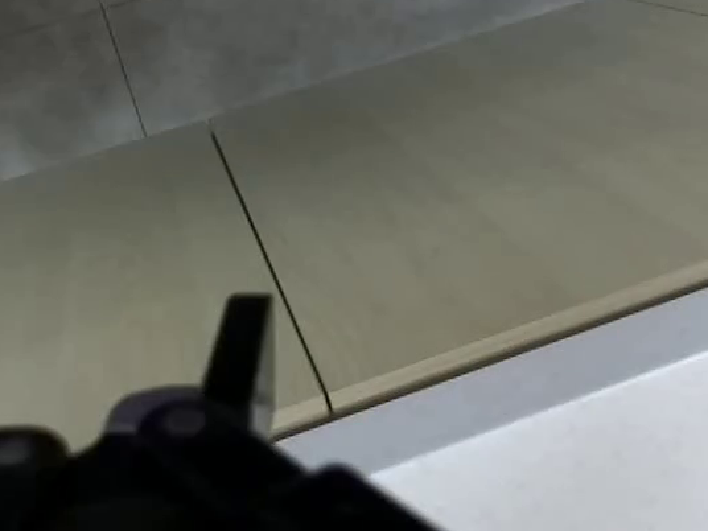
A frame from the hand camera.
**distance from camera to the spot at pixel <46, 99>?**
About 1090 mm

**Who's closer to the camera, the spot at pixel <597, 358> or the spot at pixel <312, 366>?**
The spot at pixel <597, 358>

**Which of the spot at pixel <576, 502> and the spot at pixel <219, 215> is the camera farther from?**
The spot at pixel <219, 215>

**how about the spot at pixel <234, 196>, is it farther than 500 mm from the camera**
Yes

